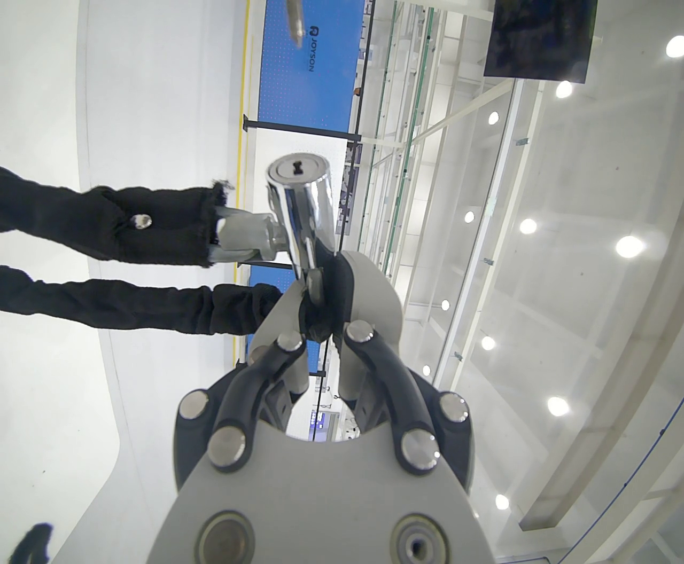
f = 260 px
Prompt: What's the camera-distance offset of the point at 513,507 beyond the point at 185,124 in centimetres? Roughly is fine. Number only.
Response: 240

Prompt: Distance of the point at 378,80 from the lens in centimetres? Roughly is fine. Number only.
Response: 422

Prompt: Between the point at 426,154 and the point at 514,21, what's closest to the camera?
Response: point at 514,21

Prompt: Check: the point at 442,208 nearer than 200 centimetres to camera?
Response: nope

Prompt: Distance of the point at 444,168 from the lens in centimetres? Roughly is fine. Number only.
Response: 421

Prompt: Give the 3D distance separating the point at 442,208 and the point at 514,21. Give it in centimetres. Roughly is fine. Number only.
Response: 265

